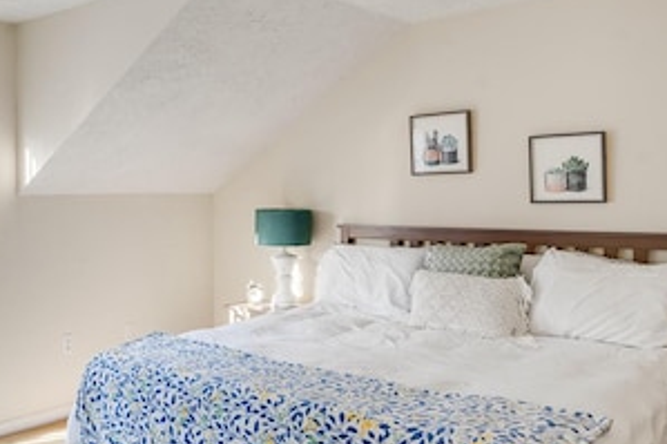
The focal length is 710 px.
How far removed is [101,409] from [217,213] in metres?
2.57

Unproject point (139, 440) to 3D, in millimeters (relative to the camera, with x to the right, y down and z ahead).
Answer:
(-748, 838, 2658)

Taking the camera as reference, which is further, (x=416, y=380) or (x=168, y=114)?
(x=168, y=114)

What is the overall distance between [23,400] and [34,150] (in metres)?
1.50

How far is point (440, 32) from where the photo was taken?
14.0 feet

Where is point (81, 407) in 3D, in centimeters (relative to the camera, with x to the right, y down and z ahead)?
(-105, 78, 285)

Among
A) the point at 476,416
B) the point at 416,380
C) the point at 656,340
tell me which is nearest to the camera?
the point at 476,416

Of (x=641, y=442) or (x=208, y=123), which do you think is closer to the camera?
(x=641, y=442)

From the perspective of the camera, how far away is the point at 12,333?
3.93 meters

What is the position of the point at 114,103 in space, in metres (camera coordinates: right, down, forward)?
(-1.15, -0.62, 3.57)

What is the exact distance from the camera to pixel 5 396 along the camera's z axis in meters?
3.92

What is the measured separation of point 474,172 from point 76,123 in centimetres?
222

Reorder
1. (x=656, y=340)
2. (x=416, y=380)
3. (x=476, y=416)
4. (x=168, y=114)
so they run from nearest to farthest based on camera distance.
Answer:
(x=476, y=416) < (x=416, y=380) < (x=656, y=340) < (x=168, y=114)

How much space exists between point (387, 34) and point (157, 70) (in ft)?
4.95

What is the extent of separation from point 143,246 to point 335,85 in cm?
167

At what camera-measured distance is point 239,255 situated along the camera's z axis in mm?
5125

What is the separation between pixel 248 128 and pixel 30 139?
4.56 feet

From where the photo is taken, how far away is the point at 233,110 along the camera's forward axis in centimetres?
425

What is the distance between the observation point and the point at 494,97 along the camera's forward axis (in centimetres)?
412

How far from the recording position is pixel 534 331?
356cm

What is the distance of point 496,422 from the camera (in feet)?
7.26

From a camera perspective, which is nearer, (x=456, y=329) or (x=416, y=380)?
(x=416, y=380)

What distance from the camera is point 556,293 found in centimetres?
355
